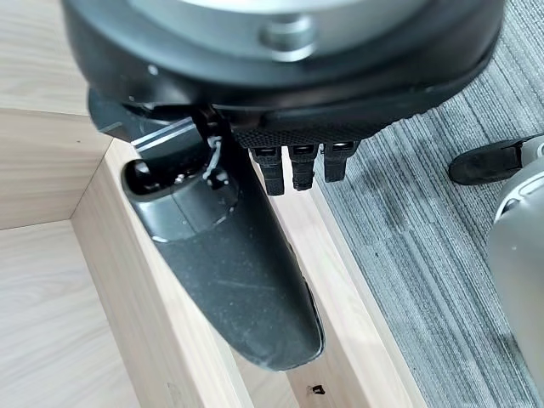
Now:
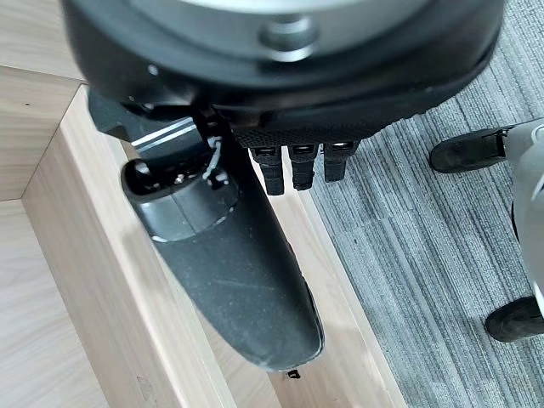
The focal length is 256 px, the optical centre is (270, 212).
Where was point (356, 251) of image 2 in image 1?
[378, 264]
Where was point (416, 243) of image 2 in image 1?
[439, 257]
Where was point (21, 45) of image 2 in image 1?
[75, 96]
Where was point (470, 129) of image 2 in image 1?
[489, 141]
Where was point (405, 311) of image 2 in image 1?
[431, 327]
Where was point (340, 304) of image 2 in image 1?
[362, 319]
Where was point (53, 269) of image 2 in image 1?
[96, 282]
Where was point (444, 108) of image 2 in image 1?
[461, 121]
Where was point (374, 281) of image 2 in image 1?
[397, 296]
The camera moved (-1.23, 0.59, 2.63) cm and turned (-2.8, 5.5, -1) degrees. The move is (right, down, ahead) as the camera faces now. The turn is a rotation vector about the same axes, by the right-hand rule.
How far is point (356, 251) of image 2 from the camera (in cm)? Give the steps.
Same point in image 1: (378, 264)
Lens distortion: small
With the camera's turn undone = (378, 264) rotated by (2.8, -5.5, 1) degrees = (349, 251)
Parallax in x = 349 - 356 = -7 px, too small to triangulate
Depth ~ 65.0 cm
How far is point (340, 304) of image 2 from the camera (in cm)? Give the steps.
Same point in image 1: (362, 319)
Lens distortion: small
With the camera's turn undone = (362, 319) rotated by (2.8, -5.5, 1) degrees = (332, 303)
Parallax in x = 332 - 340 = -8 px, too small to triangulate
Depth ~ 62.1 cm
